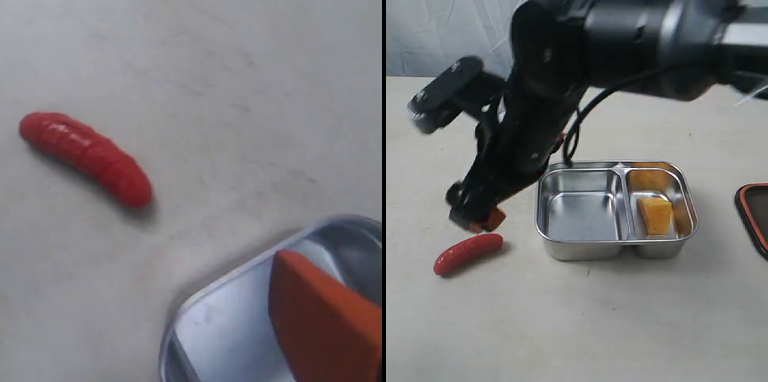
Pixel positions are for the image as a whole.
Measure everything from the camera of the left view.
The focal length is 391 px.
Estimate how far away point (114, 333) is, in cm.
25.5
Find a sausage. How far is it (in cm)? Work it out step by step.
Pixel: (87, 157)
Endpoints: (28, 115), (152, 194)
Size in pixels = sqrt((152 - 28)**2 + (194 - 115)**2) = 147 px
Real size ~ 9.0 cm
Depth = focal length * real size / size in pixels = 391 * 9.0 / 147 = 23.9 cm
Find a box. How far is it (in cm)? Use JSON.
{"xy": [227, 285], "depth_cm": 25.7}
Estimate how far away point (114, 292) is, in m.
0.26
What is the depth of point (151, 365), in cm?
25.5
